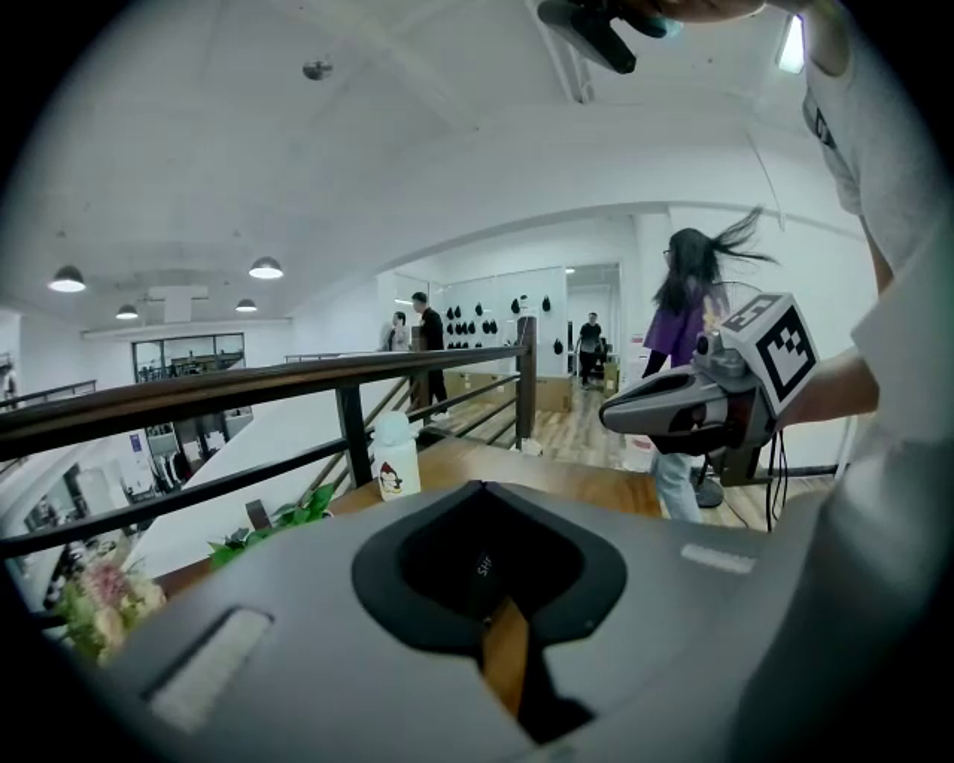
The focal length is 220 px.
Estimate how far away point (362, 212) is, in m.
2.534
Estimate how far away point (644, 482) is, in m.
0.418
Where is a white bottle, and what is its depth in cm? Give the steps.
Pixel: (395, 455)
Opposite edges: (372, 457), (417, 452)
Apparent size = √((417 − 372)² + (457 − 452)²) = 45 px
Real size ≈ 8.5 cm
Depth = focal length × real size ÷ apparent size = 220 × 8.5 ÷ 45 = 41.6 cm
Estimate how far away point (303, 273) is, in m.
3.361
